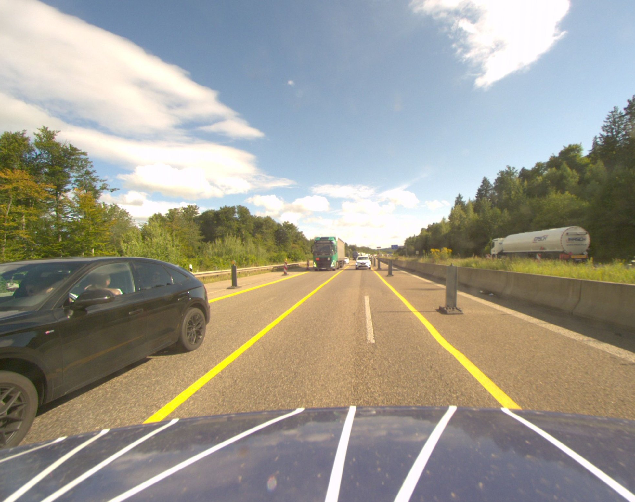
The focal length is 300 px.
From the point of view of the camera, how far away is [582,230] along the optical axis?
19.8 m

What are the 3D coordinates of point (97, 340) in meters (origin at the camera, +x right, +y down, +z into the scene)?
(-2.33, 0.97, 3.50)

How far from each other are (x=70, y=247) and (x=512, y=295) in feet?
197

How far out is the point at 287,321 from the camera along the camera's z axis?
790 cm

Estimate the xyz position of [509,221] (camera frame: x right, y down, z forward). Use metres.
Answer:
(37.28, -5.77, 53.08)

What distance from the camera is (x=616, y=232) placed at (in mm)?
28368

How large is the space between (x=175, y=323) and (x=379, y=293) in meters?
9.14

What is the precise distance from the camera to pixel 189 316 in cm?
554

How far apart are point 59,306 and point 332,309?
6.49m

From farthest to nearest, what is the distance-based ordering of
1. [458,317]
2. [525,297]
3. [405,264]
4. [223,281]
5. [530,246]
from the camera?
[405,264] → [530,246] → [223,281] → [525,297] → [458,317]

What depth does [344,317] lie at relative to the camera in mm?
7898

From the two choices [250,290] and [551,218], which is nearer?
[250,290]

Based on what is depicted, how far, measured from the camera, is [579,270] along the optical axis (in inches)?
307

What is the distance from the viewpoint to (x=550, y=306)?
23.0 ft

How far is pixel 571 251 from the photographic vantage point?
20.6 meters

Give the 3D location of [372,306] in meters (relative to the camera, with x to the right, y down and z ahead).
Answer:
(1.87, 1.80, 9.47)

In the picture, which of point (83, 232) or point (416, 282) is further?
point (83, 232)

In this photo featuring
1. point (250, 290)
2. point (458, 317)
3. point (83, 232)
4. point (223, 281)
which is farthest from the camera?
point (83, 232)

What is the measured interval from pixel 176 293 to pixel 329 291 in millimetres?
9427

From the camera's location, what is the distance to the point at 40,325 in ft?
10.4

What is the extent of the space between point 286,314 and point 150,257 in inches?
1562

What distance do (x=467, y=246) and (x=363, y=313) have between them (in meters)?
67.9

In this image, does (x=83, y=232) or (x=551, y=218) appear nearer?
(x=551, y=218)
